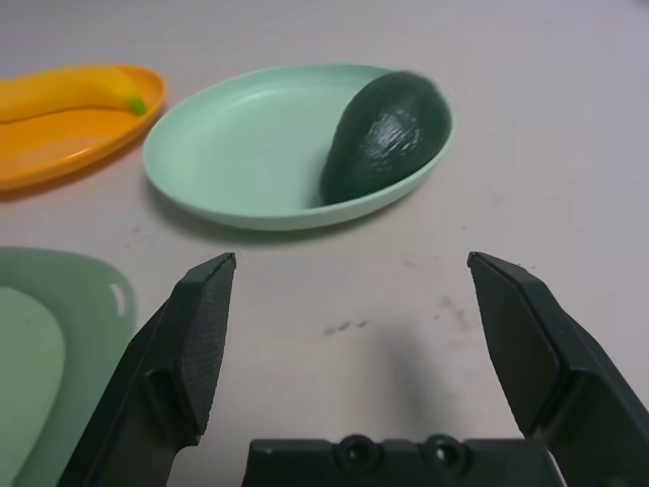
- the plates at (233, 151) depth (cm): 26.7
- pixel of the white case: Not in view.
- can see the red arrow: 0.
